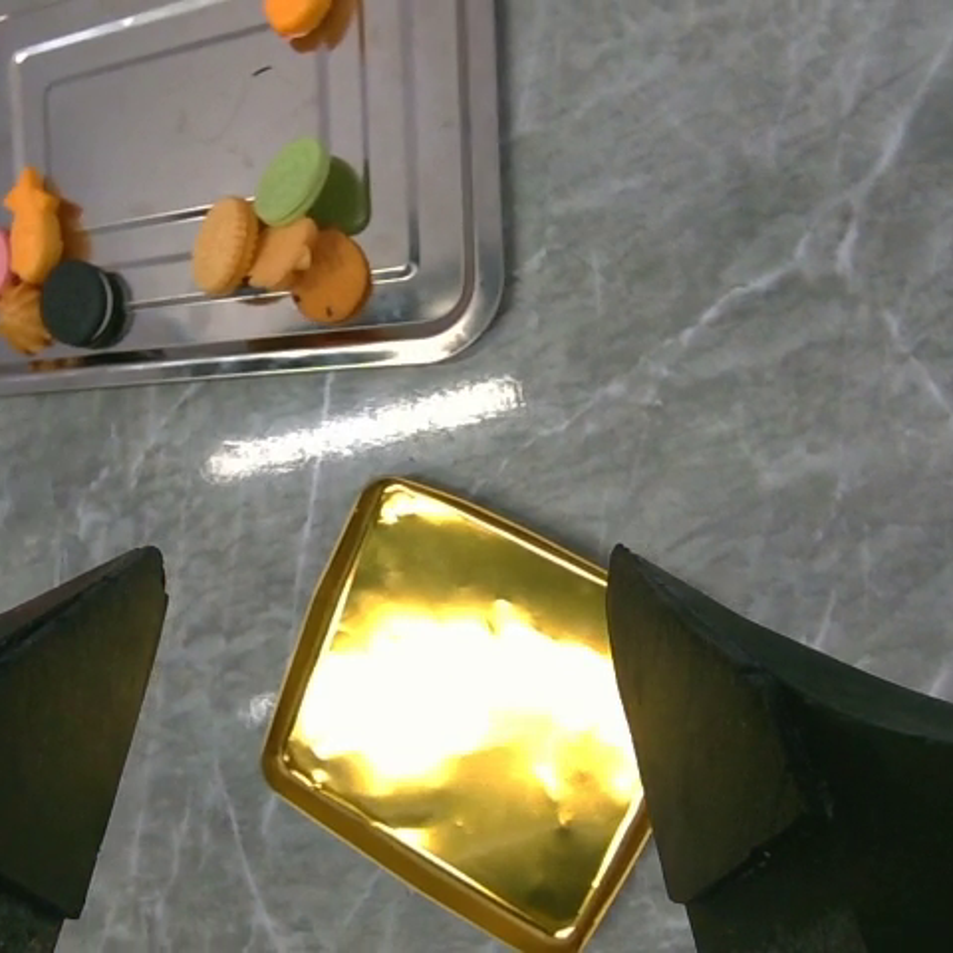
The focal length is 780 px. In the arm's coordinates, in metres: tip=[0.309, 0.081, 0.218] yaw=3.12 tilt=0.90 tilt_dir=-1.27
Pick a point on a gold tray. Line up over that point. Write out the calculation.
Gold tray: pixel (447, 733)
Going straight down, the gripper lands at: (581, 495)
Error right in the picture ≈ -0.063 m
Error up in the picture ≈ -0.114 m
Picture right, in the arm's axes = (cos(yaw), sin(yaw)) = (cos(3.12), sin(3.12)) = (-1.000, 0.022)
Picture up, in the arm's axes = (-sin(yaw), cos(yaw)) = (-0.022, -1.000)
Move = error right × picture right + error up × picture up = -0.063 × (-1.000, 0.022) + (-0.114) × (-0.022, -1.000) = (0.066, 0.113) m
Target = tip + move = (0.309, 0.081) + (0.066, 0.113) = (0.375, 0.194) m
Length of the move = √(0.066² + 0.113²) = 0.131 m
Lined up already (within 0.02 m)? 0.131 ≥ 0.02, so no
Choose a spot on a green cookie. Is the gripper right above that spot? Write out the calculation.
Green cookie: pixel (294, 179)
Going straight down, the gripper lands at: (581, 495)
Error right in the picture ≈ -0.126 m
Error up in the picture ≈ 0.144 m
Picture right, in the arm's axes = (cos(yaw), sin(yaw)) = (cos(3.12), sin(3.12)) = (-1.000, 0.022)
Picture up, in the arm's axes = (-sin(yaw), cos(yaw)) = (-0.022, -1.000)
Move = error right × picture right + error up × picture up = -0.126 × (-1.000, 0.022) + 0.144 × (-0.022, -1.000) = (0.123, -0.147) m
Target = tip + move = (0.309, 0.081) + (0.123, -0.147) = (0.432, -0.066) m
Length of the move = √(0.123² + (-0.147)²) = 0.192 m
Lined up (within 0.02 m)? 0.192 ≥ 0.02, so no
